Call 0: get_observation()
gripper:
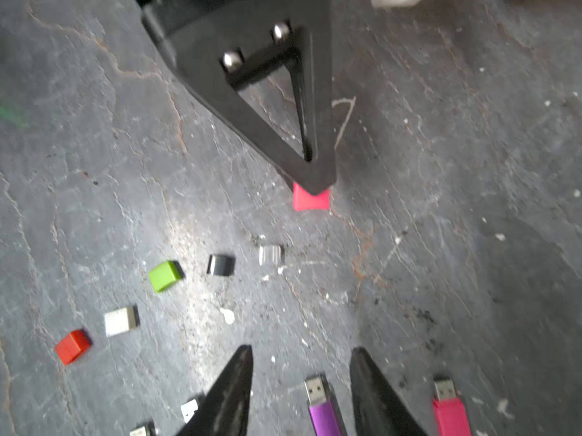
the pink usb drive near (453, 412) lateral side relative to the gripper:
right
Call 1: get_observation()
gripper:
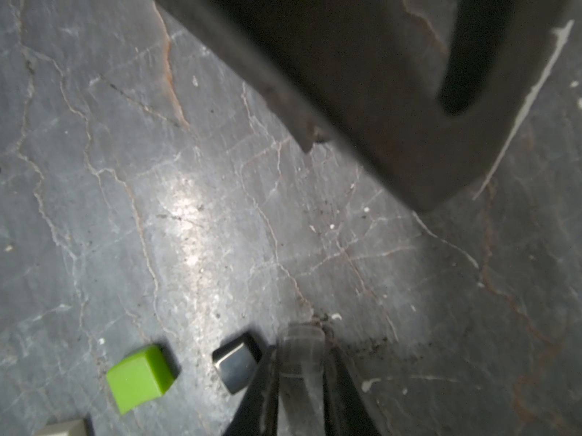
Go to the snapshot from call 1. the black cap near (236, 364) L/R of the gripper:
left
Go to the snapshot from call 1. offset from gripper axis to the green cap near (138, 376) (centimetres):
left 6.4 and down 0.4
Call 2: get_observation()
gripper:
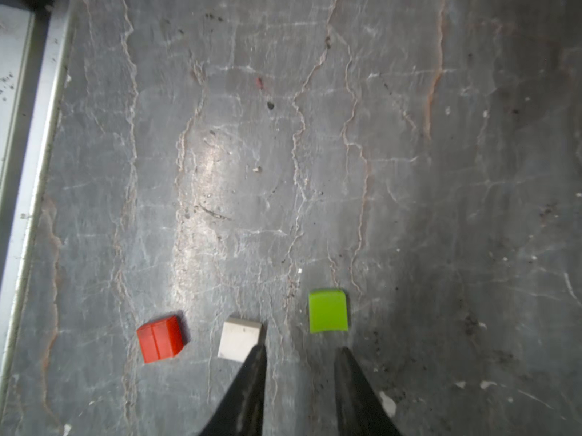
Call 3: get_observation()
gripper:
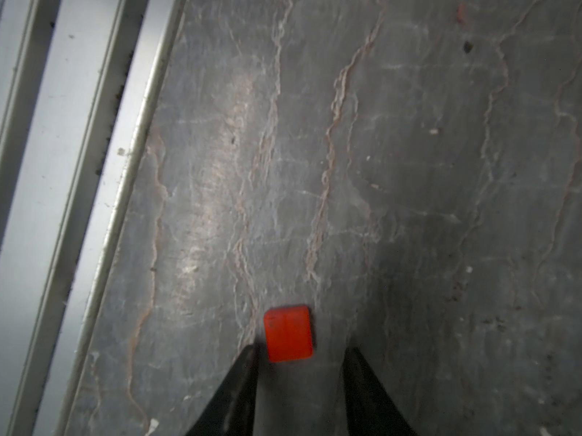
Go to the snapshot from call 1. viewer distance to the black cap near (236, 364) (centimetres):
9.4
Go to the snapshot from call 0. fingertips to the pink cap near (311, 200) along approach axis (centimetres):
5.6
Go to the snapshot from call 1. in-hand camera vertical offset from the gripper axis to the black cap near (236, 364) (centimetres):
down 0.1
